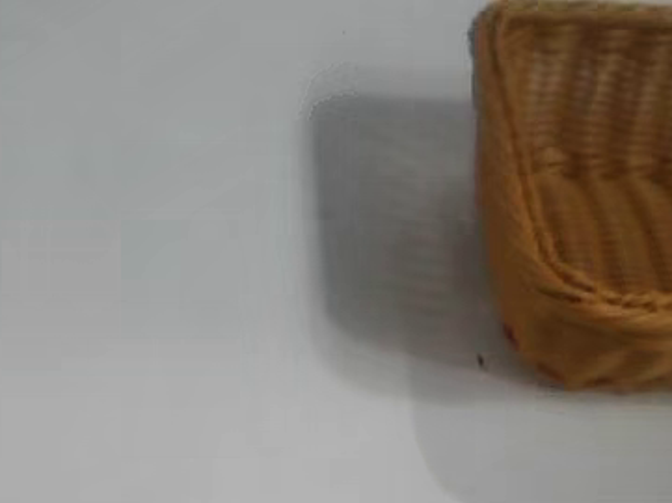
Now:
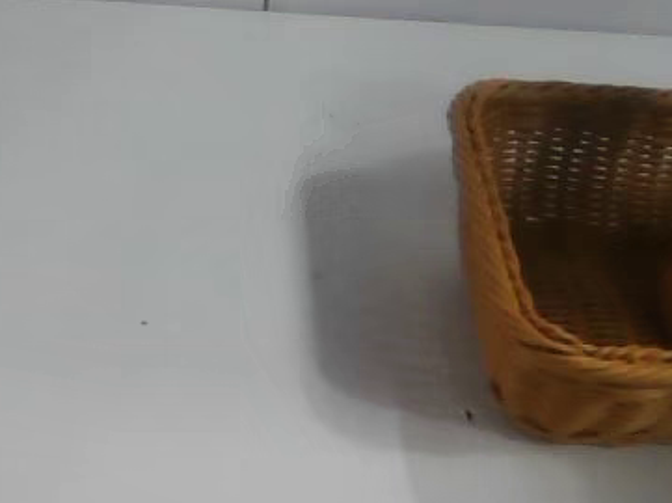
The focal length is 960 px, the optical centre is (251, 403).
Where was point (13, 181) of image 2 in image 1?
[6, 106]
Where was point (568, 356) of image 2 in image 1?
[588, 304]
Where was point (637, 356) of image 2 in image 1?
[660, 304]
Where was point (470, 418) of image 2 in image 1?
[481, 363]
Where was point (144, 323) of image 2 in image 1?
[143, 260]
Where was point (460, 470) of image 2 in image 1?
[470, 418]
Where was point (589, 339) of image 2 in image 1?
[610, 286]
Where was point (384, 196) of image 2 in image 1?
[397, 124]
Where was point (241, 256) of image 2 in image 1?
[245, 188]
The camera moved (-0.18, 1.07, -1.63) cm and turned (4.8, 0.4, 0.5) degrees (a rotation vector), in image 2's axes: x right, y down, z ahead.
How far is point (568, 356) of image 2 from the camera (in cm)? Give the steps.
Same point in image 1: (588, 304)
Lens distortion: small
Without the rotation = (588, 304) rotated by (-4.8, -0.4, -0.5) degrees = (578, 382)
Parallax in y = 382 - 356 = 26 px
Pixels from centre = 382 - 403 = -21 px
Depth = (focal length * move down - pixels from centre * move ahead) / parallax = (960 * 1.07 - (-21) * (-1.63)) / 26 = (1027.2 - 34.23) / 26 = 992.97 / 26 = 38.2 cm
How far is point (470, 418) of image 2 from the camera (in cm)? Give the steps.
Same point in image 1: (481, 363)
Lens distortion: small
Without the rotation = (481, 363) rotated by (-4.8, -0.4, -0.5) degrees = (474, 441)
Parallax in y = 441 - 418 = 23 px
Pixels from centre = 441 - 403 = 38 px
Depth = (focal length * move down - pixels from centre * move ahead) / parallax = (960 * 1.07 - 38 * (-1.63)) / 23 = (1027.2 - (-61.94)) / 23 = 1089.14 / 23 = 47.4 cm
